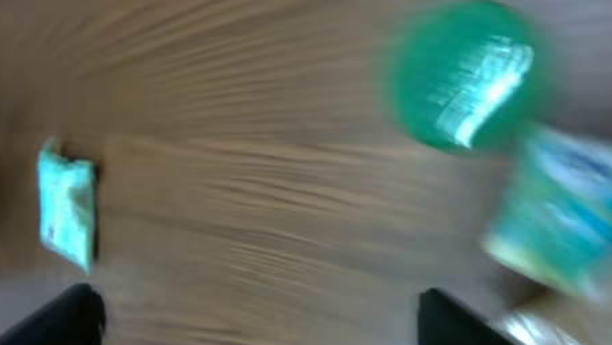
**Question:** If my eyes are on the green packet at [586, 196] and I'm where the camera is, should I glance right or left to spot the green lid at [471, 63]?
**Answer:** left

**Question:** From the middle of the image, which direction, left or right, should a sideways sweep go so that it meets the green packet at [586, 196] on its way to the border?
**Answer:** right

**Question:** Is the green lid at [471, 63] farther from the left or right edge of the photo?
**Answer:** left

